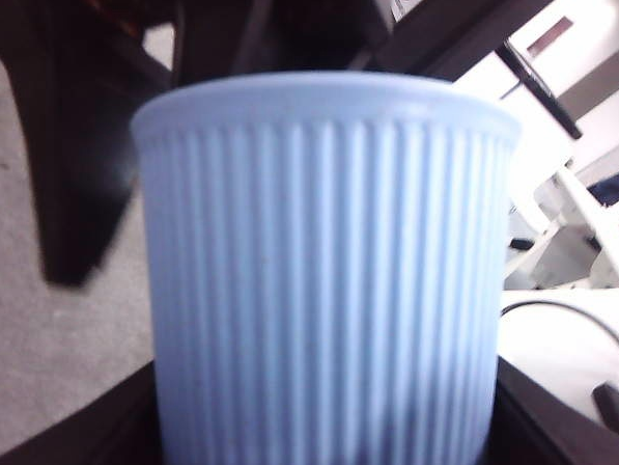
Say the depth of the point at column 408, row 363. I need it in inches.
2.4 in
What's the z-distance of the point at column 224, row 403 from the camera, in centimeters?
6.3 cm
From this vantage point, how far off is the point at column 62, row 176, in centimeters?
11.1 cm
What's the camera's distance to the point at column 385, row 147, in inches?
2.2 in
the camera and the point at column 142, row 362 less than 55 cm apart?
yes
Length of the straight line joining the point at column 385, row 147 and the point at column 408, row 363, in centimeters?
2.8 cm
